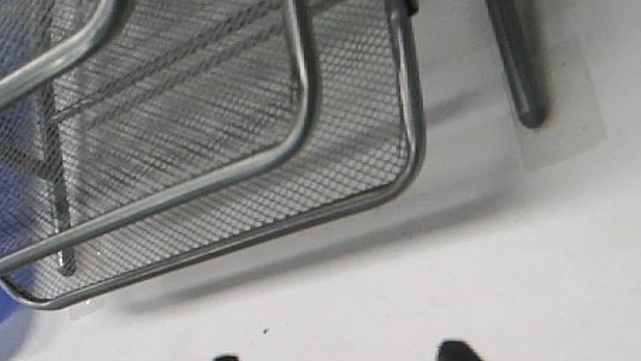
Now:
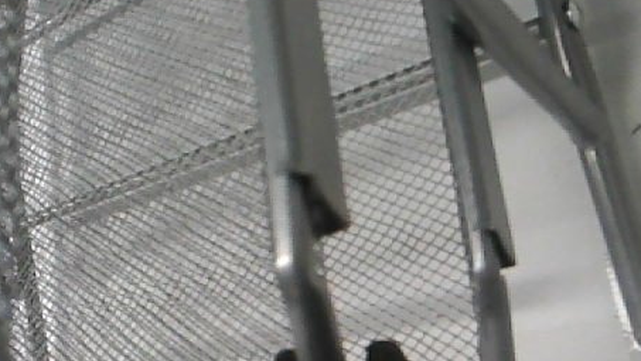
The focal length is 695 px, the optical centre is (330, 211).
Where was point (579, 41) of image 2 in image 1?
out of view
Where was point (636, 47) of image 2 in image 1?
out of view
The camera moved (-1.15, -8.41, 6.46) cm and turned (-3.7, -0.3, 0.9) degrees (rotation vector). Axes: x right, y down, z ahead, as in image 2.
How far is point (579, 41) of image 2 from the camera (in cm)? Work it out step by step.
Match in image 1: out of view, so can't triangulate
Depth by eye ~ 19.2 cm
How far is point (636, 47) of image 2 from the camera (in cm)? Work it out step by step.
Match in image 1: out of view, so can't triangulate
Depth by eye ~ 19.8 cm
